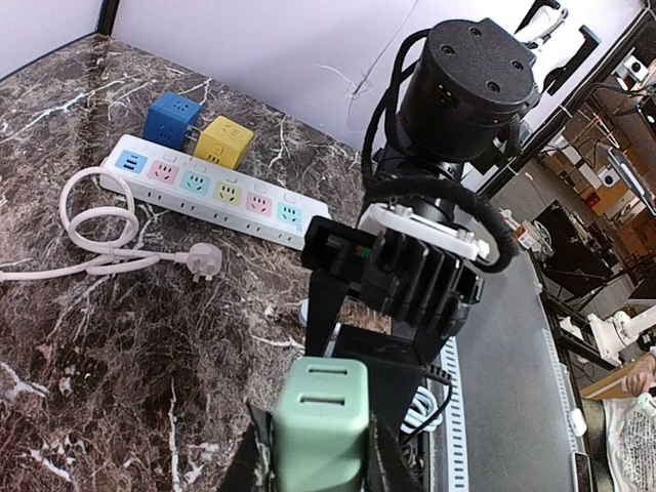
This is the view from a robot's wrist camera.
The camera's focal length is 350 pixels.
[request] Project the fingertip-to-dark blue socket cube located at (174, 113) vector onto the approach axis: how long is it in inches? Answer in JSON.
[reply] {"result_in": 15.2}
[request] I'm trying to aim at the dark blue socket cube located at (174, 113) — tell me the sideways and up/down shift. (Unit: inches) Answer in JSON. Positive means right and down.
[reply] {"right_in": -7.7, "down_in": -3.2}
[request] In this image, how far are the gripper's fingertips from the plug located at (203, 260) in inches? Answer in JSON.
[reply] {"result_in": 11.1}
